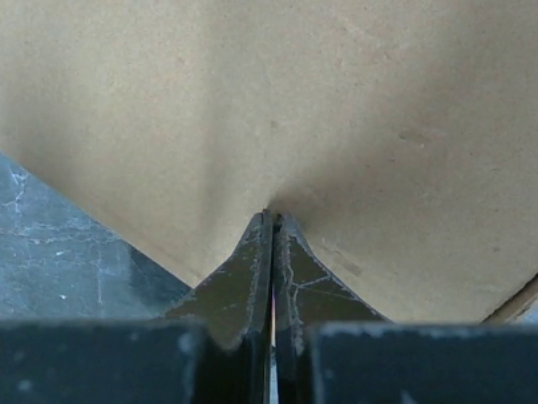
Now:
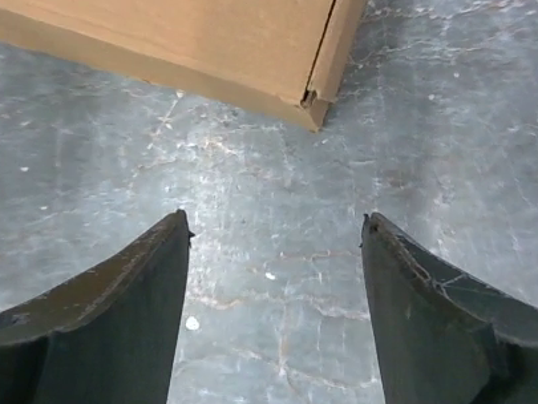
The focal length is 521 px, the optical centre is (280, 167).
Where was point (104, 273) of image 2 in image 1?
on the gripper
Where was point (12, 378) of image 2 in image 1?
on the gripper
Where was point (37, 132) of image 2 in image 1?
[74, 264]
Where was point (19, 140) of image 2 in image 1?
[54, 267]
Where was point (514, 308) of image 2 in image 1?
on the gripper
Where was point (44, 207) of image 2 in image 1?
hidden
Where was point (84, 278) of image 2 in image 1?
on the gripper
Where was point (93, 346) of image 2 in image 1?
on the gripper
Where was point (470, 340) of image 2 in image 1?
on the gripper
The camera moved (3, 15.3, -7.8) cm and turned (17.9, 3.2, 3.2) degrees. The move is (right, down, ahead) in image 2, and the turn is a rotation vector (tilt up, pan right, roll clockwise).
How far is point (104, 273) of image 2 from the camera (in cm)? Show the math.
In image 1: it moves with the camera, so can't triangulate
Depth by eye ≈ 9.9 cm
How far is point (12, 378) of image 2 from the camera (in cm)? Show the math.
In image 1: it moves with the camera, so can't triangulate
Depth by eye ≈ 5.2 cm
